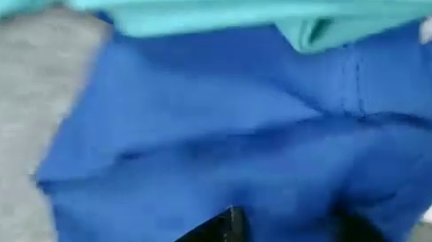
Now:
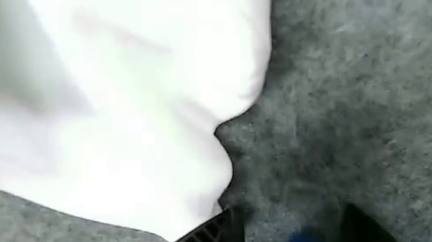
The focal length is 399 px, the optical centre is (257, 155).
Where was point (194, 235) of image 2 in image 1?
on the gripper
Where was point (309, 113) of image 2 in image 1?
out of view
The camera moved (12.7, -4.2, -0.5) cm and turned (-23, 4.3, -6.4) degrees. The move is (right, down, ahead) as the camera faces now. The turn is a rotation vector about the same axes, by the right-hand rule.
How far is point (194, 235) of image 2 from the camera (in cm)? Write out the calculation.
In image 1: it moves with the camera, so can't triangulate
Depth ≈ 11.4 cm
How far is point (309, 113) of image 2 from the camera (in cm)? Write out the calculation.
In image 1: out of view, so can't triangulate
Depth ≈ 11.2 cm
